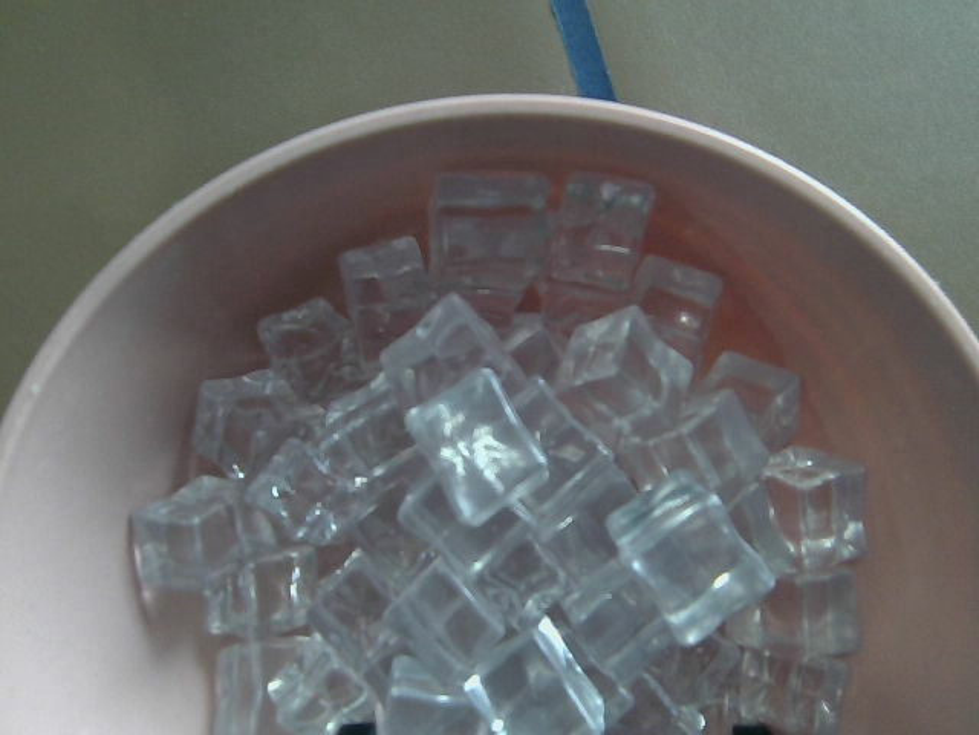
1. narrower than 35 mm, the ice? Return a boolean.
true
